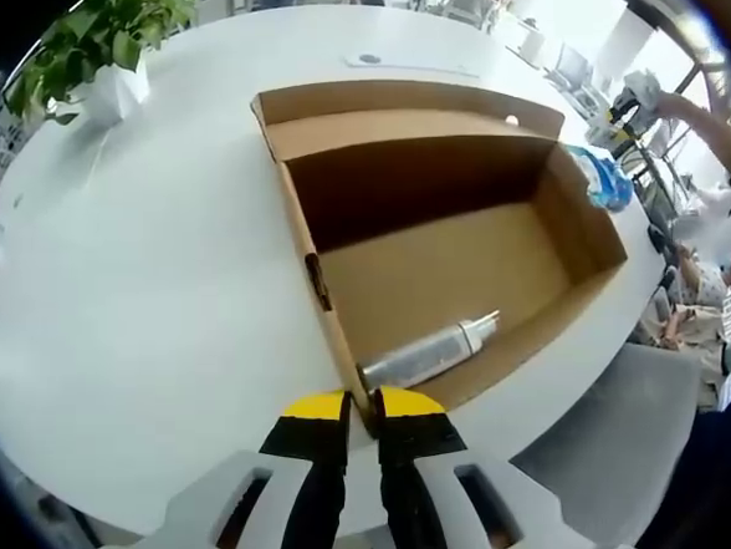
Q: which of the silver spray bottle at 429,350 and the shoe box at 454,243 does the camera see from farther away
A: shoe box
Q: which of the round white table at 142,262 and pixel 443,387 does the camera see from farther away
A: round white table at 142,262
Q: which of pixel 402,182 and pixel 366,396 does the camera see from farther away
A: pixel 402,182
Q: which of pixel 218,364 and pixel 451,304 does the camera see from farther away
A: pixel 451,304
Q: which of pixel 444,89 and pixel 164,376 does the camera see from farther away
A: pixel 444,89
